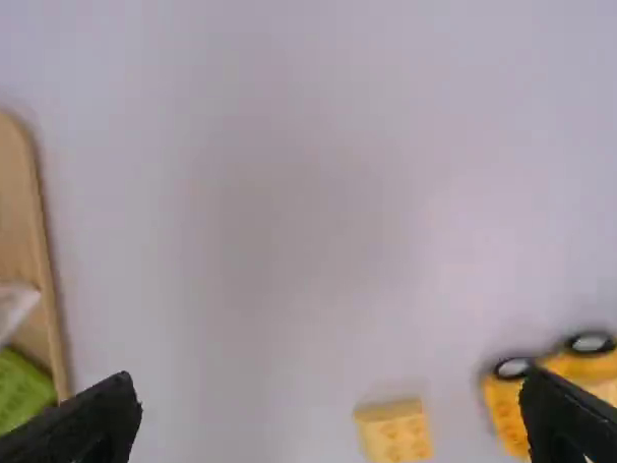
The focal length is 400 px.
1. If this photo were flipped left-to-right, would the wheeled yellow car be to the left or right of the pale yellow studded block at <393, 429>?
left
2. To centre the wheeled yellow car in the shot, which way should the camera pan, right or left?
right
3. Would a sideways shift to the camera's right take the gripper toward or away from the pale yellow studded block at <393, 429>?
toward
